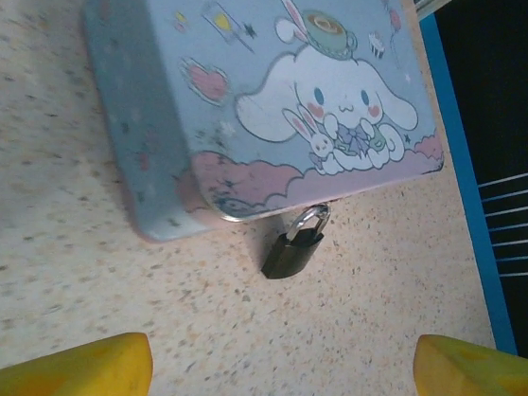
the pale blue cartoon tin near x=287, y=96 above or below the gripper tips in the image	above
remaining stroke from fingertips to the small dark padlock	4.2 inches
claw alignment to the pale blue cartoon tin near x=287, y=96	right 0.1 inches and up 1.9 inches
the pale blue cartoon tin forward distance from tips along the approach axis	3.6 inches
